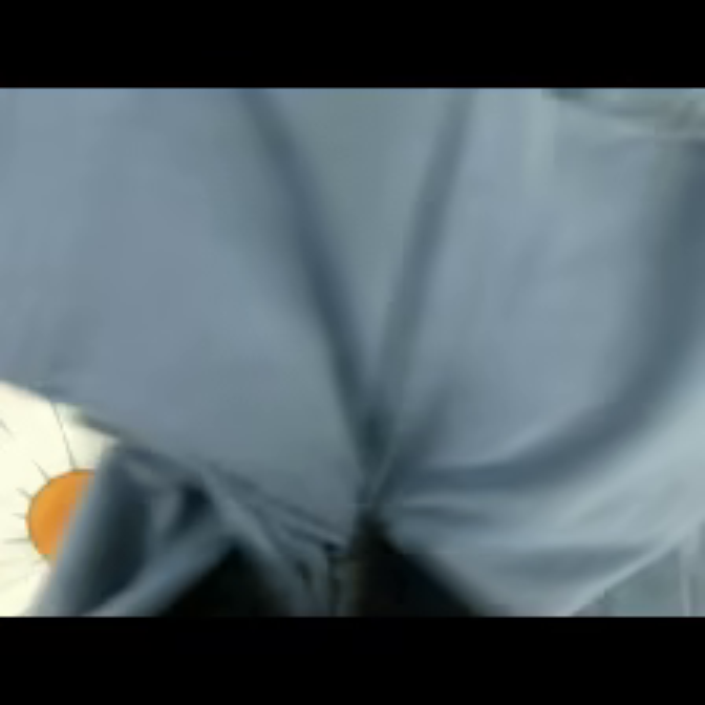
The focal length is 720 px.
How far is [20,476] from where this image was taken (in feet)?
0.70

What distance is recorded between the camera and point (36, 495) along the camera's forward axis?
21.6 cm
